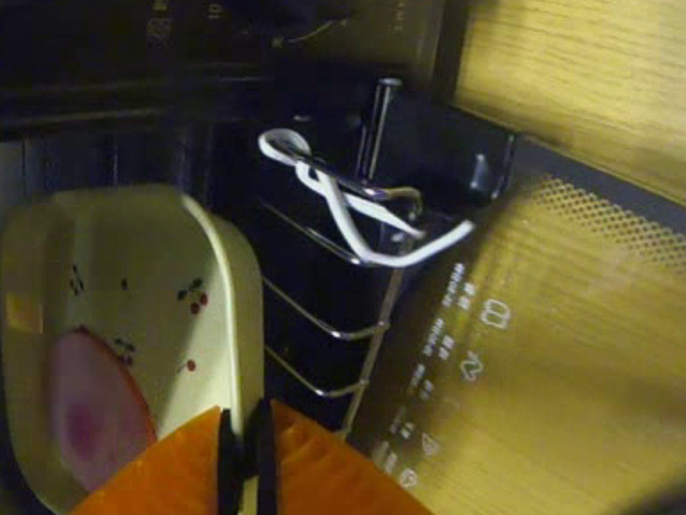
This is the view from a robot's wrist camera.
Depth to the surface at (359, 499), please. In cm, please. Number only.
10.1

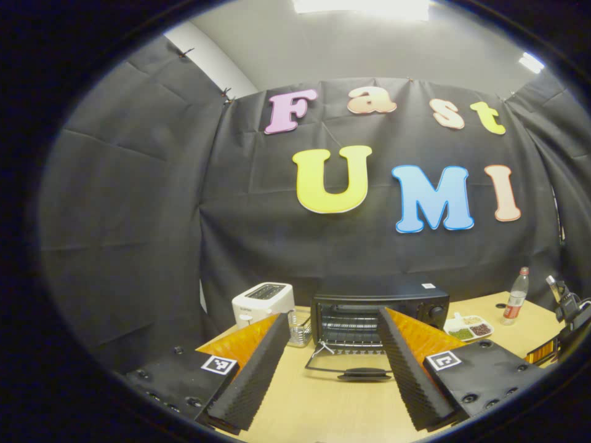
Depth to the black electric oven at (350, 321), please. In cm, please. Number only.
55.2

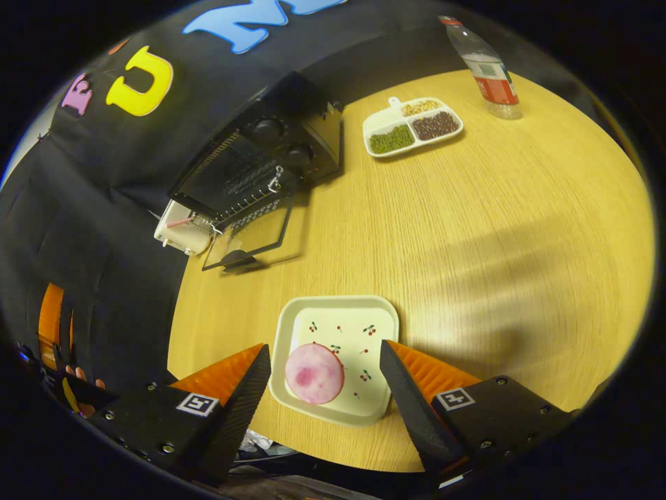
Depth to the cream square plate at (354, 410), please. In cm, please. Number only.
16.0

